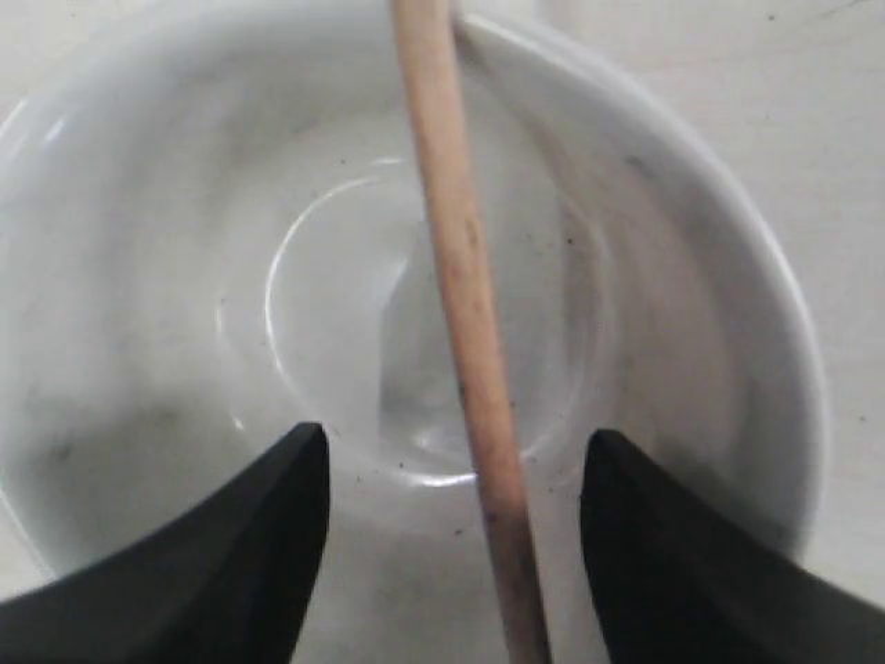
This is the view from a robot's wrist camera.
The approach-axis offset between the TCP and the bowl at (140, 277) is 27 millimeters.
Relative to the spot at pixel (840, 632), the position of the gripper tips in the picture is higher.
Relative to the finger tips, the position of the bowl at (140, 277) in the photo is higher.
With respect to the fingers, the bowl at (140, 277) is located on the left.
